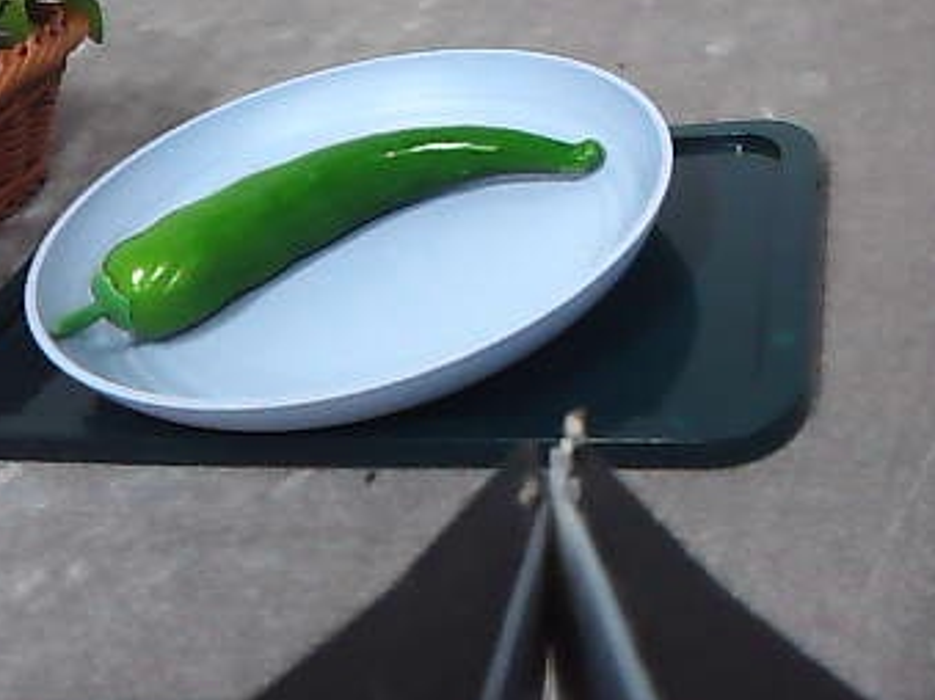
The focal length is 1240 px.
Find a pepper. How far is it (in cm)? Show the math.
Location: (219, 246)
Opposite edges: (93, 301), (524, 132)
Span in pixels = √((524 − 93)² + (301 − 132)²) = 463 px
Real span ≈ 14.5 cm
Depth = focal length × real span / span in pixels = 1240 × 14.5 / 463 = 38.8 cm
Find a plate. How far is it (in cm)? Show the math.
Location: (470, 279)
Opposite edges: (36, 340), (668, 145)
Span in pixels = √((668 − 36)² + (340 − 145)²) = 661 px
Real span ≈ 18.9 cm
Depth = focal length × real span / span in pixels = 1240 × 18.9 / 661 = 35.5 cm
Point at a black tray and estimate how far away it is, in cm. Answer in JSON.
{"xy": [690, 362], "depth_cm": 33.4}
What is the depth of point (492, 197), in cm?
41.8
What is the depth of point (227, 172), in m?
0.436
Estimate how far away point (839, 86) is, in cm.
45.2
